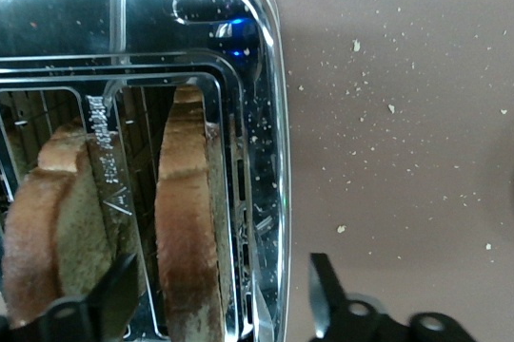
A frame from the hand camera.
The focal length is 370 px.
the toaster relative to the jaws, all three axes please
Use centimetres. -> 5.7 left / 10.1 up / 1.9 back
